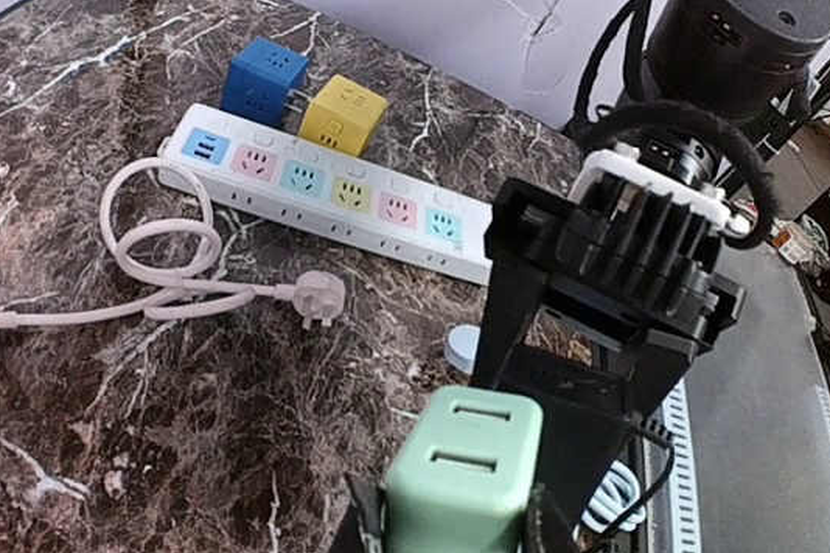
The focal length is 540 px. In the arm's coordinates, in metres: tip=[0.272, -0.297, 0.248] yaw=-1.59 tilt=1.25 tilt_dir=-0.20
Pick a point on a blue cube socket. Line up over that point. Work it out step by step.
Blue cube socket: at (266, 72)
Going straight down, the gripper lands at: (467, 520)
Error right in the image: about -0.102 m
Error up in the image: about 0.382 m
Image right, in the arm's axes = (cos(yaw), sin(yaw)) = (cos(-1.59), sin(-1.59)) = (-0.019, -1.000)
Image up, in the arm's axes = (-sin(yaw), cos(yaw)) = (1.000, -0.019)
Move = error right * image right + error up * image up = -0.102 * (-0.019, -1.000) + 0.382 * (1.000, -0.019) = (0.384, 0.095) m
New position = tip + move = (0.272, -0.297) + (0.384, 0.095) = (0.656, -0.202) m
Distance to move = sqrt(0.384^2 + 0.095^2) = 0.396 m
Lined up before the move (within 0.02 m)? 0.396 >= 0.02, so no
